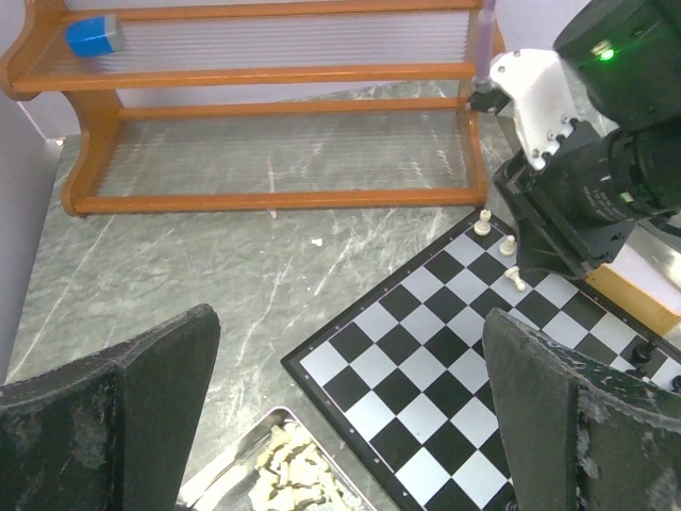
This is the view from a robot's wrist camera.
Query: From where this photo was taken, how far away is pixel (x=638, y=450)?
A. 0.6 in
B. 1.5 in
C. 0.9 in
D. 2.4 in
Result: D. 2.4 in
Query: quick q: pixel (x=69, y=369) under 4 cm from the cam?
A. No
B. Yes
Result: A. No
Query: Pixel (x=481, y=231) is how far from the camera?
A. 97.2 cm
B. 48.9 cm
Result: B. 48.9 cm
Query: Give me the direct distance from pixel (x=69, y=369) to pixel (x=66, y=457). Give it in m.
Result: 0.022 m
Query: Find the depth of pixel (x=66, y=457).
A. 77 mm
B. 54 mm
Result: A. 77 mm
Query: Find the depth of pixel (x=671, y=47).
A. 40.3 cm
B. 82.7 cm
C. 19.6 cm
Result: C. 19.6 cm
